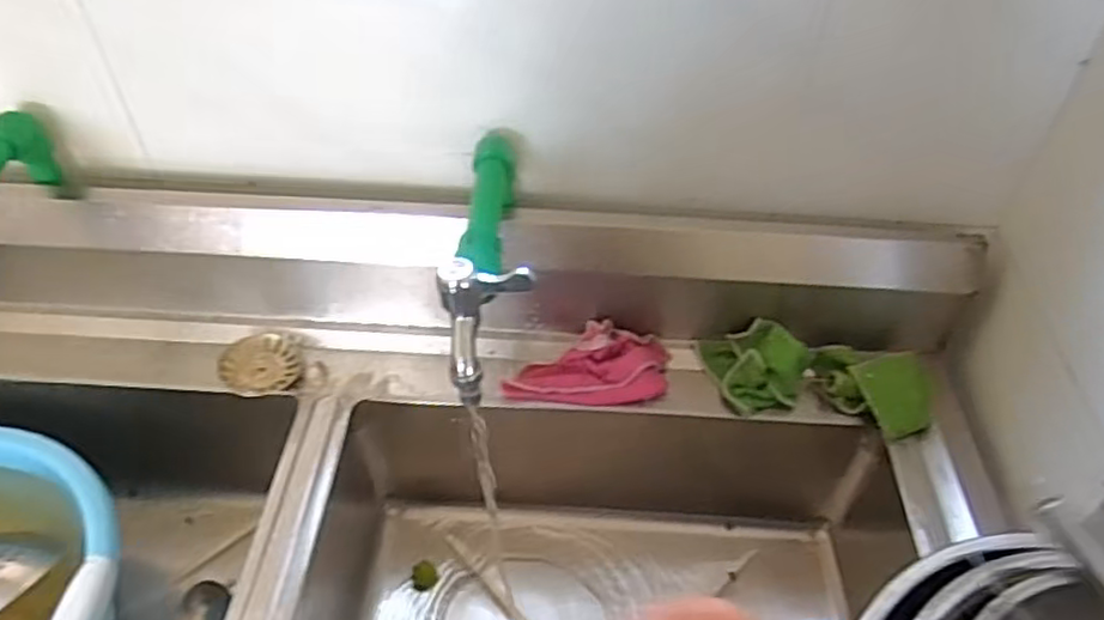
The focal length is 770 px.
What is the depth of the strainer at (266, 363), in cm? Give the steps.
Edge pixels: (217, 363), (305, 363)
Physical size: about 8.4 cm
Apparent size = 305 - 217 = 88 px
Distance from the camera = focal length * physical size / apparent size = 770 * 8.4 / 88 = 73.5 cm
